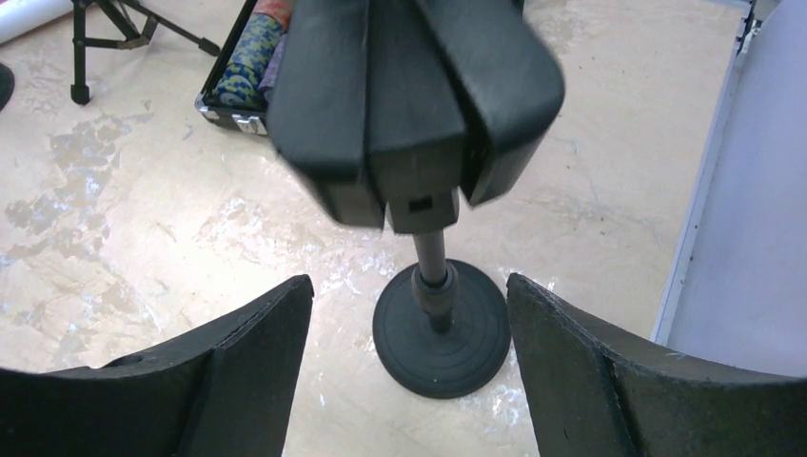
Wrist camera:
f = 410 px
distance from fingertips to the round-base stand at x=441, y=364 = 0.178 m
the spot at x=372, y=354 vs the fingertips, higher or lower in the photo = lower
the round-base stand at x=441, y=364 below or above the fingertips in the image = below
